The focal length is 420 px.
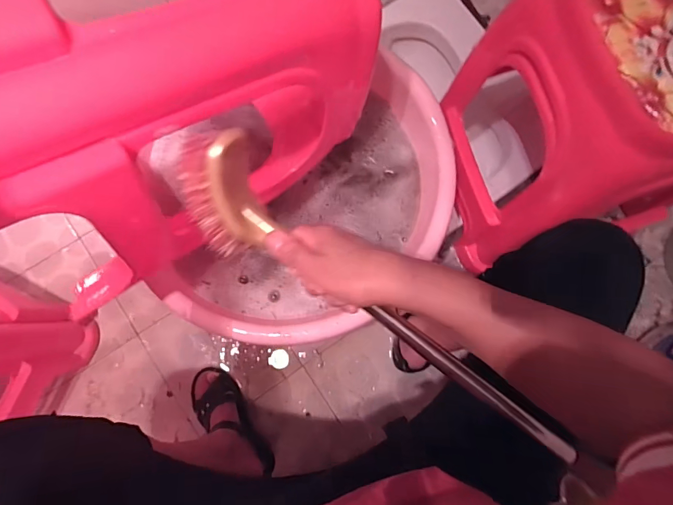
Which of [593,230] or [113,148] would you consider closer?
[113,148]

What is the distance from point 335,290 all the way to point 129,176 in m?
0.21

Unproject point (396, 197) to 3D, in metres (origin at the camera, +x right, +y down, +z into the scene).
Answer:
(0.111, -0.102, 0.781)

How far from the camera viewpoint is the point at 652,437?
0.890 ft

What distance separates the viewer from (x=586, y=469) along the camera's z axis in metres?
0.40

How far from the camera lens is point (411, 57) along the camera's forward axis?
1.04 meters

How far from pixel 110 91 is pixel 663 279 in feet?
3.44

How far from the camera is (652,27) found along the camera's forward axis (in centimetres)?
43.1

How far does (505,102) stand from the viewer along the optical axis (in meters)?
0.94

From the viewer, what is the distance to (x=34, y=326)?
2.988 feet

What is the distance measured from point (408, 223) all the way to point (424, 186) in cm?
7.3

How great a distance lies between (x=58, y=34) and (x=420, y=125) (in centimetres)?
56.8

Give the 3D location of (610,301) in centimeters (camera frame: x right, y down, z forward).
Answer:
(31.7, 5.7, 49.0)

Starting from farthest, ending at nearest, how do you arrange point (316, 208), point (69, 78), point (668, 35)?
point (316, 208), point (668, 35), point (69, 78)

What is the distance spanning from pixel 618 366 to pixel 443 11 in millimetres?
939

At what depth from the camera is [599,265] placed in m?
0.50

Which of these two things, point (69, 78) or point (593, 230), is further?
point (593, 230)

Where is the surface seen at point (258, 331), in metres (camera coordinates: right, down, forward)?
(-0.127, 0.128, 0.671)

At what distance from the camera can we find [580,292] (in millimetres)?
524

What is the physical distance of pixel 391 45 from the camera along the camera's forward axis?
1.05m

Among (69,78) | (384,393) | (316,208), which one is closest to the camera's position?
(69,78)

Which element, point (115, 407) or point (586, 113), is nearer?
point (586, 113)

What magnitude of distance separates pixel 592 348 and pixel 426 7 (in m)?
0.94
